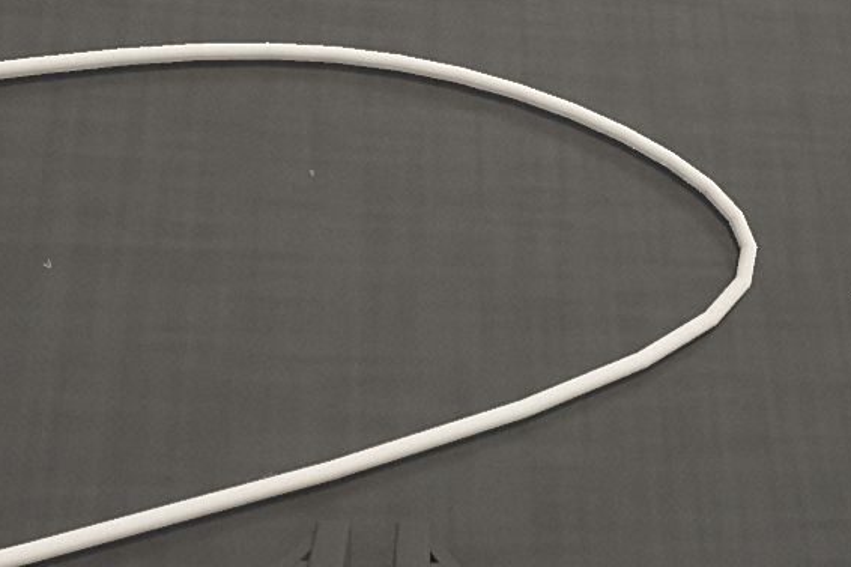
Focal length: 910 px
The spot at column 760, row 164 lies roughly 5.1 inches from the fingertips.
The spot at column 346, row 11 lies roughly 4.8 inches from the fingertips.
